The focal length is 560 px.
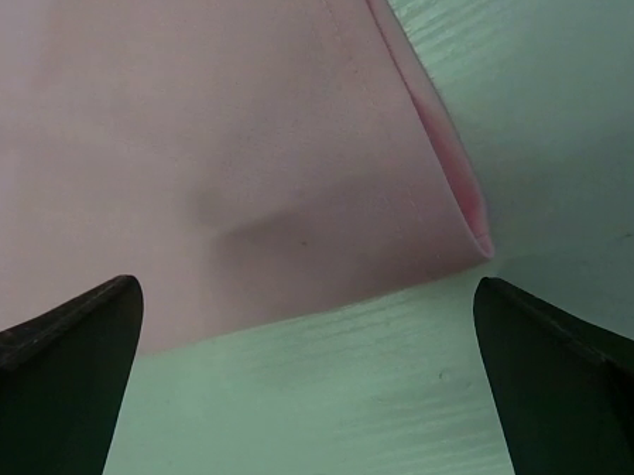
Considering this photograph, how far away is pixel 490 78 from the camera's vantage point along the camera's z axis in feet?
0.453

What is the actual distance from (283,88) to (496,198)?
6.6 centimetres

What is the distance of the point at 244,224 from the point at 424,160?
0.060 meters

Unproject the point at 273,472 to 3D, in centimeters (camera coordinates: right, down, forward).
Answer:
(-1.6, 8.6, 20.8)

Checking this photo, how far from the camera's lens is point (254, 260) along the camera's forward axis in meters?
0.179

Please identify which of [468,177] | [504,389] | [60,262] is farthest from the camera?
[60,262]

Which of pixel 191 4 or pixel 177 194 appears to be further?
pixel 177 194

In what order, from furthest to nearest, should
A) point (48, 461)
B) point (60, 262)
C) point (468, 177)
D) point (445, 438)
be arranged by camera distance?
point (60, 262), point (445, 438), point (468, 177), point (48, 461)

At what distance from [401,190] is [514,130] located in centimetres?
3.3

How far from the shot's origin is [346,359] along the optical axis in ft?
0.593

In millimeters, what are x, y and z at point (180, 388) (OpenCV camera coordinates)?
(-51, 56, 209)

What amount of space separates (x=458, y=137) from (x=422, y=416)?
8.9 centimetres

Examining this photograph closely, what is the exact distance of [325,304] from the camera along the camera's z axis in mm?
176

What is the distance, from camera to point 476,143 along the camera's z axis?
14.4 cm

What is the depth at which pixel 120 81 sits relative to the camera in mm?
173

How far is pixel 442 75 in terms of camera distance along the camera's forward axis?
141 millimetres

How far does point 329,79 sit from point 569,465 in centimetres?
10.6

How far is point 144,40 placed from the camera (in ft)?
0.542

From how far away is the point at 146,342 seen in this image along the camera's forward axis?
0.207 meters

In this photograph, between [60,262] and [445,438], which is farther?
[60,262]

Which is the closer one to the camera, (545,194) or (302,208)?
(545,194)

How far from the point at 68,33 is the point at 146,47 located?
29mm

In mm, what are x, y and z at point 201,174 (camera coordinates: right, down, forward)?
(-37, -20, 175)
